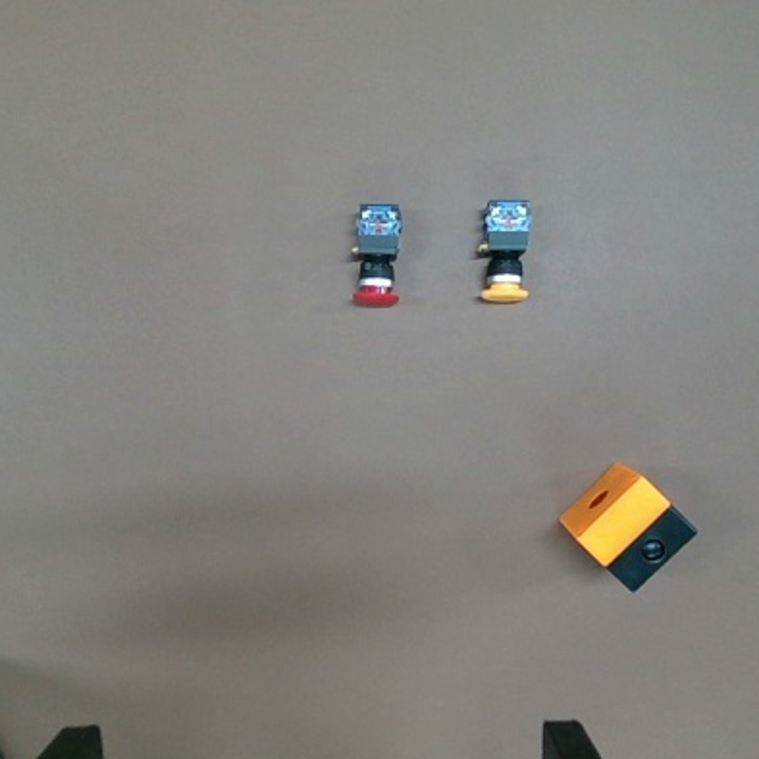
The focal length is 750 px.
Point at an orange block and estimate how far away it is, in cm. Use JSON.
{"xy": [623, 501], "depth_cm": 58.5}
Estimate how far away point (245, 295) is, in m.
0.645
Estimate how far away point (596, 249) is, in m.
0.627
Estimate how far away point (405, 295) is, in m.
0.640
